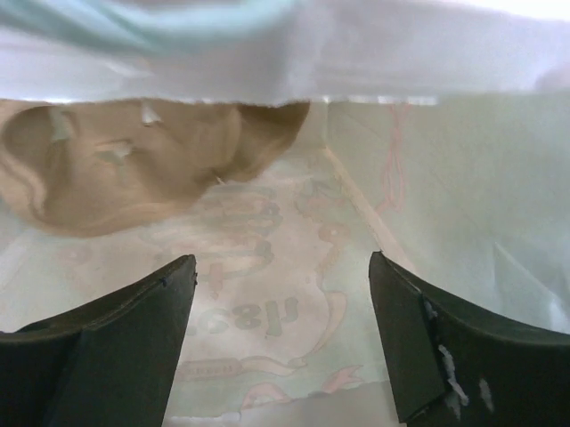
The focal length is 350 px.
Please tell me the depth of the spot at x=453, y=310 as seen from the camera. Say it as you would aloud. nine centimetres
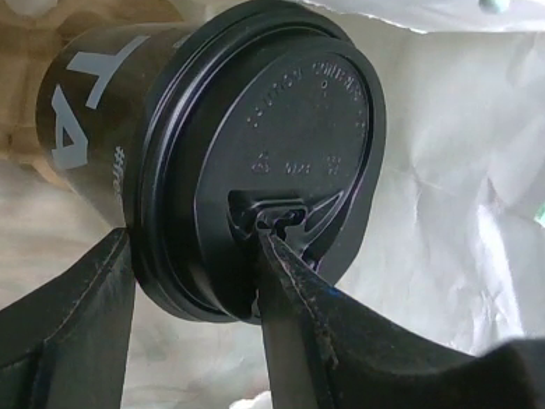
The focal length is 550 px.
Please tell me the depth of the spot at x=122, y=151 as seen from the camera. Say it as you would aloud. fourteen centimetres
